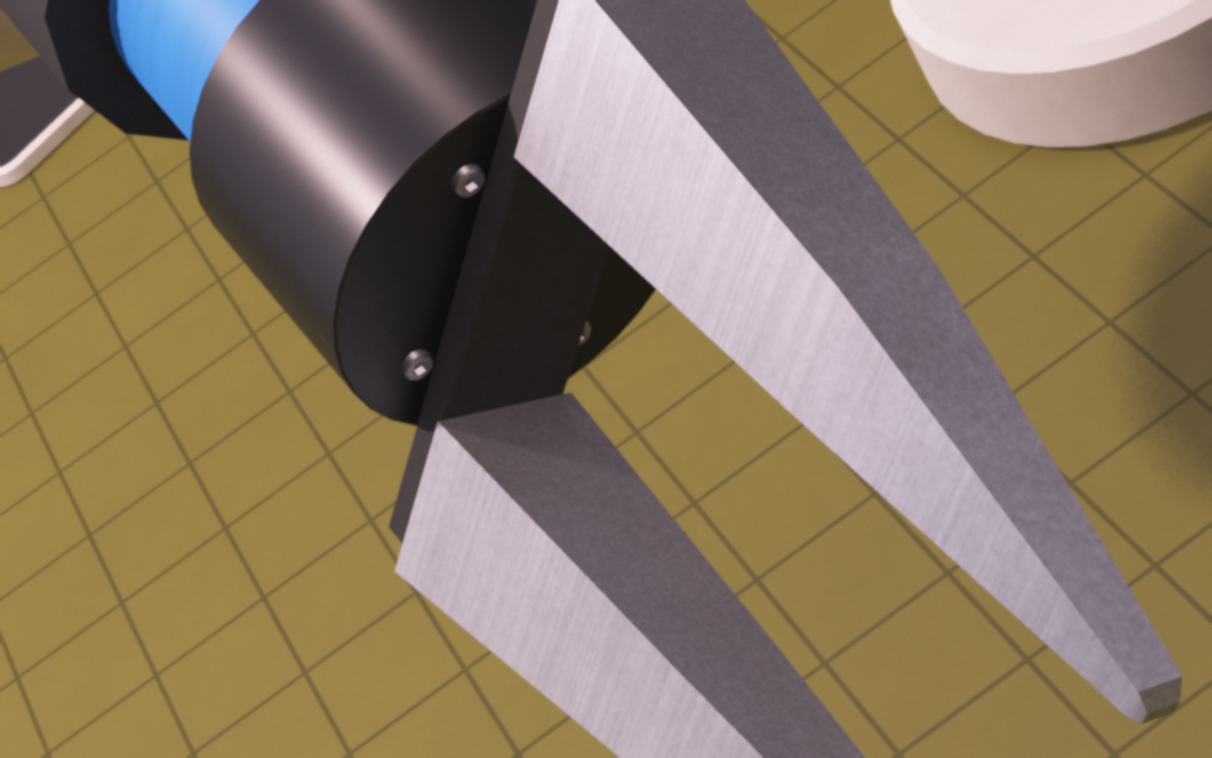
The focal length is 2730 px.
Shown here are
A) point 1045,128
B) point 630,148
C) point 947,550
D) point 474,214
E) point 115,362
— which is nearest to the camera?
point 947,550

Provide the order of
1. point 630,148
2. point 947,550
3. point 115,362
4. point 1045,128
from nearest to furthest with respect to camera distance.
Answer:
point 947,550
point 630,148
point 1045,128
point 115,362

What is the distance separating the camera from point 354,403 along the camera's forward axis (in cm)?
78.7

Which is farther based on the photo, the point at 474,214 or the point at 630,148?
the point at 474,214

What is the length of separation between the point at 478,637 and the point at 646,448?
0.300m

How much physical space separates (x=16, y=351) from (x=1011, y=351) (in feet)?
1.168

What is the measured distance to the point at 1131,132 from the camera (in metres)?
0.708

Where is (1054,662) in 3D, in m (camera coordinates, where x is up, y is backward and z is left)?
(-0.063, -0.610, -0.100)

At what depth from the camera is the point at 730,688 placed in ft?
1.263

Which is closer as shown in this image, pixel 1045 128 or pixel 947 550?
pixel 947 550

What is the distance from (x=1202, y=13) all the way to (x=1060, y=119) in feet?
0.155

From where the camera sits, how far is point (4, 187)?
3.147 feet

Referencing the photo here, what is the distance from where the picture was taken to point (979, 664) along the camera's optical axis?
2.031ft

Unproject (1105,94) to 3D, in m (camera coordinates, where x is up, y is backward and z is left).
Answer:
(0.073, -0.699, -0.128)

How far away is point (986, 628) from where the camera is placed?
62.5 centimetres

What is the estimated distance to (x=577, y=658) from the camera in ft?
1.319

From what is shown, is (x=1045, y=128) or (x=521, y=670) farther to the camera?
(x=1045, y=128)

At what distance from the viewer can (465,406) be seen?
41.8 centimetres

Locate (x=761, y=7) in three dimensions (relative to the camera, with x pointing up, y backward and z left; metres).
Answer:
(0.113, -0.829, -0.047)

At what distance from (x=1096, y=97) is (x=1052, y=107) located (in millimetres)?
13

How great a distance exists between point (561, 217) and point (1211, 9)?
0.331 metres

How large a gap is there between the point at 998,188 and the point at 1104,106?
0.126 feet

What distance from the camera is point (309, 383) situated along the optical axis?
80.3 cm
